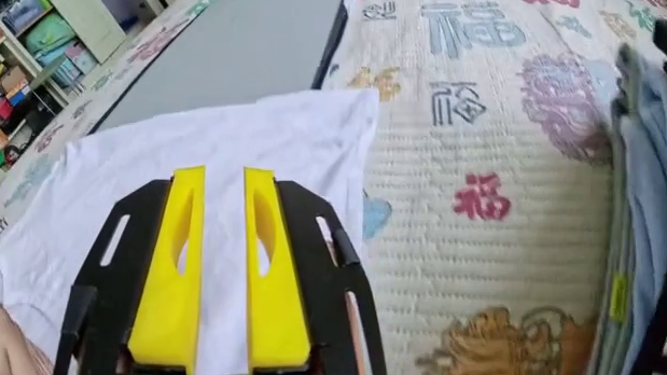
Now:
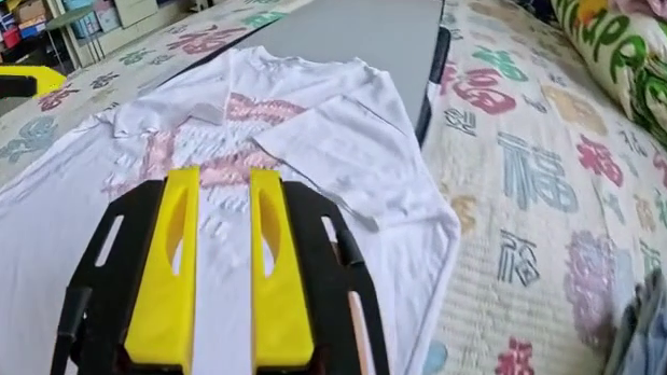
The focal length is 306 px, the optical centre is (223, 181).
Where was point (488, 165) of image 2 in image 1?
[411, 36]
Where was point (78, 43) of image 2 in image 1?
[64, 92]
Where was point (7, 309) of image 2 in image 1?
[30, 298]
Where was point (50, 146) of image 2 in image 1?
[47, 176]
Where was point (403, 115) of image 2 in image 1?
[316, 28]
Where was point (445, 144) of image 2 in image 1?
[364, 36]
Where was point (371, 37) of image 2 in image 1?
out of view
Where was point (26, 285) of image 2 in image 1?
[42, 275]
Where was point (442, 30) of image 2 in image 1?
out of view
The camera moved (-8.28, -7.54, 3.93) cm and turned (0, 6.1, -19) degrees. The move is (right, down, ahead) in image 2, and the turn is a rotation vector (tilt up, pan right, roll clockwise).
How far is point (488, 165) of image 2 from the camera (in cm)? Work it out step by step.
Same point in image 1: (411, 36)
Lens distortion: too large to triangulate
Estimated depth ≈ 28.3 cm
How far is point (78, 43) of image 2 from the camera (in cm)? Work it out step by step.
Same point in image 1: (64, 92)
Lens distortion: too large to triangulate
Estimated depth ≈ 191.9 cm
